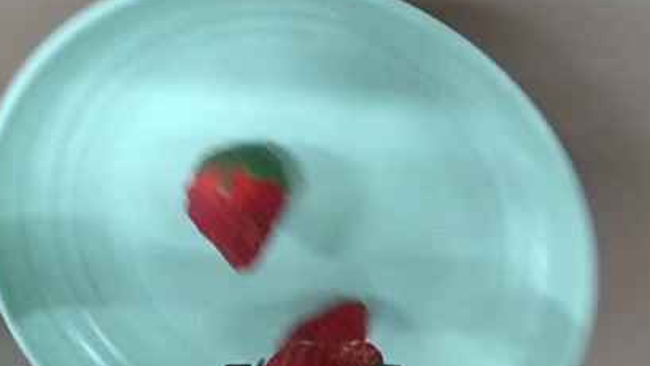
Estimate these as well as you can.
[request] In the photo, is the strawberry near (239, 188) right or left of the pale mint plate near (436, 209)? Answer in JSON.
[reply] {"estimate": "left"}
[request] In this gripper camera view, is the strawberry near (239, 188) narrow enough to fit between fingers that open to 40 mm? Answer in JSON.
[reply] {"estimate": true}
